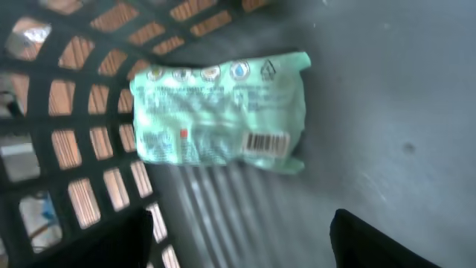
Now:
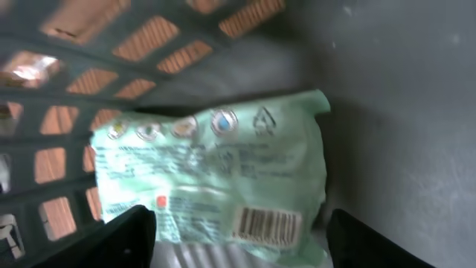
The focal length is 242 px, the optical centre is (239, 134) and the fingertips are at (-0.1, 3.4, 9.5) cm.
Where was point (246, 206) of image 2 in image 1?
[251, 131]
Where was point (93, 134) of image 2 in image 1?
[131, 79]
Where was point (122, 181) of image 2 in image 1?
[155, 115]
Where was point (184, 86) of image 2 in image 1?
[203, 47]
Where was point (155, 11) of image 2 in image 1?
out of view
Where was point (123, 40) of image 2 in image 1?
[178, 4]
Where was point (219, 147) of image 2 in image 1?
[234, 88]
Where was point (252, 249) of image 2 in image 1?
[255, 159]
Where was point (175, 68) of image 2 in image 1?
[201, 31]
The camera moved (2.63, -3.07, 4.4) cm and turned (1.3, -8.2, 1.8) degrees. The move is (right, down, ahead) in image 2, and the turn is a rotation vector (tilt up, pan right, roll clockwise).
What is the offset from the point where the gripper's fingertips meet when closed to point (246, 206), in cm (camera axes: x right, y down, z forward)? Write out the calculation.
Same point in image 1: (251, 131)
Lens distortion: small
With the camera's turn undone = (251, 131) rotated by (-1.3, 8.2, -1.8) degrees = (286, 136)
Parallax in y = 136 − 206 = -70 px
Pixels from centre = 136 − 134 = 2 px
Depth = (focal length × move down − pixels from centre × move ahead) ÷ parallax = (242 × (-3.07) − 2 × 4.4) ÷ (-70) = (-742.94 − 8.8) ÷ (-70) = -751.74 ÷ (-70) = 10.7 cm
Right of the camera = (x − centre x) × depth ÷ focal length = (246 − 239) × 10.7 ÷ 242 = 0.3 cm
Down from the camera = (y − centre y) × depth ÷ focal length = (206 − 134) × 10.7 ÷ 242 = 3.2 cm
Offset = (right, down, depth) − fingertips = (0.3, 3.2, 10.7) − (-0.1, 3.4, 9.5) = (0.4, -0.2, 1.2) cm
If I closed now, would that point be between the fingertips? maybe
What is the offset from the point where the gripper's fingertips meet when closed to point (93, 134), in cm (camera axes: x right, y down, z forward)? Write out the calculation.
Same point in image 1: (131, 79)
Lens distortion: small
With the camera's turn undone = (131, 79) rotated by (-1.3, 8.2, -1.8) degrees = (169, 90)
Parallax in x = 169 − 93 = 76 px
Pixels from centre = 169 − 239 = -70 px
Depth = (focal length × move right − pixels from centre × move ahead) ÷ parallax = (242 × 2.63 − (-70) × 4.4) ÷ 76 = (636.46 − (-308)) ÷ 76 = 944.46 ÷ 76 = 12.4 cm
Right of the camera = (x − centre x) × depth ÷ focal length = (93 − 239) × 12.4 ÷ 242 = -7.5 cm
Down from the camera = (y − centre y) × depth ÷ focal length = (134 − 134) × 12.4 ÷ 242 = 0.0 cm
Offset = (right, down, depth) − fingertips = (-7.5, 0.0, 12.4) − (-0.1, 3.4, 9.5) = (-7.4, -3.4, 2.9) cm
If I closed now, would that point be between the fingertips? no
